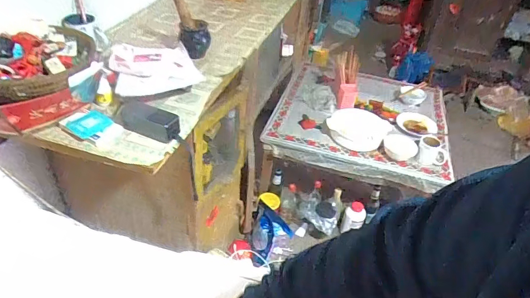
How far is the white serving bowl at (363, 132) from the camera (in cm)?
164.9
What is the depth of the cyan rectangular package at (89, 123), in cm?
84.7
